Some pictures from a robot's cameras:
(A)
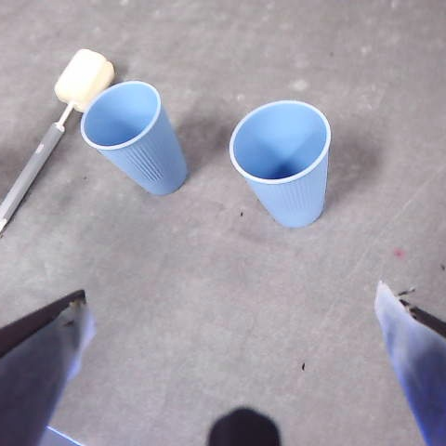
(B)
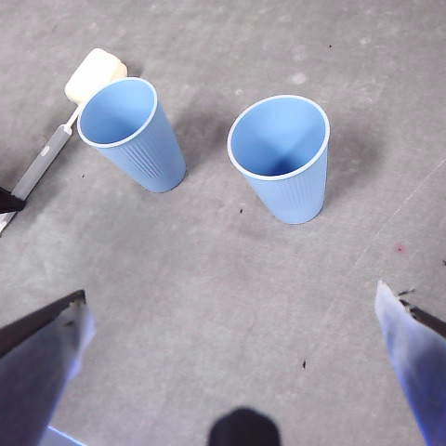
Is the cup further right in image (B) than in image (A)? yes
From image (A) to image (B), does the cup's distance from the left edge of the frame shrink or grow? grow
